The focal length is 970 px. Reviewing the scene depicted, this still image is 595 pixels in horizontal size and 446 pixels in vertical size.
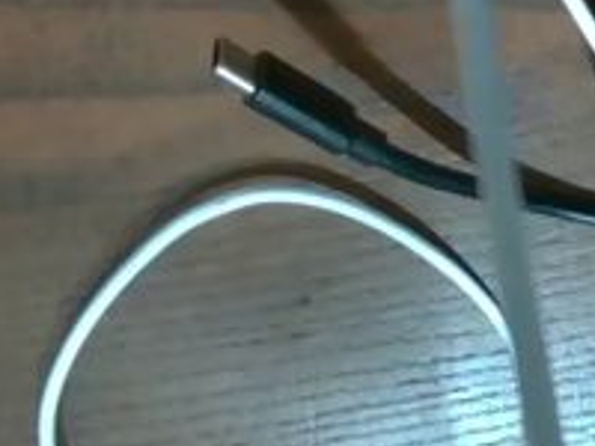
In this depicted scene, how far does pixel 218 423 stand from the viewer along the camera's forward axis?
0.678 ft

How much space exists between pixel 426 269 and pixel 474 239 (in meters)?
0.01

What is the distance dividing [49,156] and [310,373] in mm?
63

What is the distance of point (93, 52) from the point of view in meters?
0.19

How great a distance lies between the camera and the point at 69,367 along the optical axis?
0.21 metres

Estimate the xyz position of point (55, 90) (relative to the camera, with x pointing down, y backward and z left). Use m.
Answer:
(-0.023, -0.192, 0.041)

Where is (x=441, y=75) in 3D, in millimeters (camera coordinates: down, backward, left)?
(-28, -184, -27)

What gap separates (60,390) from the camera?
206mm

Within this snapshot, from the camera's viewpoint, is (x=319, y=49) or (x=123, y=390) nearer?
(x=319, y=49)

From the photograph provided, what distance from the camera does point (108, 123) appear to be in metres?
0.19

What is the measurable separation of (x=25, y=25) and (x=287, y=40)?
1.76 inches

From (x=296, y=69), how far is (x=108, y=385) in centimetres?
7.3

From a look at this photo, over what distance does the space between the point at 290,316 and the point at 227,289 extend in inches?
0.51

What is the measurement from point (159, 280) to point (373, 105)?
0.176 feet

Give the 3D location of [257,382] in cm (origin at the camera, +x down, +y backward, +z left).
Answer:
(3.2, -20.3, 0.7)

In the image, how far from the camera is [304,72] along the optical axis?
18.7 centimetres

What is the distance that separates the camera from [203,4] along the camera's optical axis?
186 millimetres

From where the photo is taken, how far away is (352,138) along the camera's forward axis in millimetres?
181

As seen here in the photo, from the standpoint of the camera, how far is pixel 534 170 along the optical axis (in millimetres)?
187
